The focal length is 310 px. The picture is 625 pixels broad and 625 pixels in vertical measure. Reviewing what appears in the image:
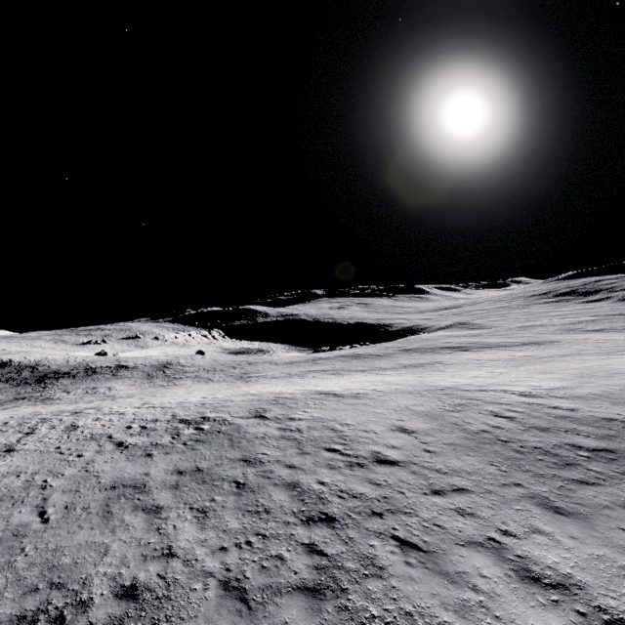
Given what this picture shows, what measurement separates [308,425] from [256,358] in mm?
54496

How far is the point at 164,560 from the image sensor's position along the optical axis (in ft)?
25.2

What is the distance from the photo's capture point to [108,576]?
7316 mm

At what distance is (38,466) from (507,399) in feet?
74.7

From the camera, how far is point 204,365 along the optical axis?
6234cm

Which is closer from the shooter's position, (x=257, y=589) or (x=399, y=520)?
(x=257, y=589)

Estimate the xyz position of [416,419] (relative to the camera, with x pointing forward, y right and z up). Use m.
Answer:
(15.33, 5.10, -5.25)

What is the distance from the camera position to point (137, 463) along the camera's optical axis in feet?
42.0

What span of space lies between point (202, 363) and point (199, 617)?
62.1 m

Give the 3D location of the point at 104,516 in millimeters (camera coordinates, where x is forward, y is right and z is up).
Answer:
(9570, -6385, -6236)

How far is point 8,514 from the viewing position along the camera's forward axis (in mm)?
10008

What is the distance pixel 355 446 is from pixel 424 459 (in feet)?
8.93

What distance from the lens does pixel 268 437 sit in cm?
1450

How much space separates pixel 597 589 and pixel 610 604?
298 mm

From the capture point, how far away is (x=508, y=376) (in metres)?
24.4

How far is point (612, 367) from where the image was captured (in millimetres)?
23172

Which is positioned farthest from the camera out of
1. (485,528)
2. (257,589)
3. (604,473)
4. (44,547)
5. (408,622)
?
(604,473)

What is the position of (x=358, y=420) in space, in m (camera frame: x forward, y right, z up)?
(15.91, 2.36, -5.49)

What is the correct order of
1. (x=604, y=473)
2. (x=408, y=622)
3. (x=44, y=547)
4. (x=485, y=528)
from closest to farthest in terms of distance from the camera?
(x=408, y=622) < (x=485, y=528) < (x=44, y=547) < (x=604, y=473)

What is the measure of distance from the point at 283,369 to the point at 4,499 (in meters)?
39.6

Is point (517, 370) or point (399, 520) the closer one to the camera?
point (399, 520)

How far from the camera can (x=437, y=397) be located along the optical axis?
1911cm
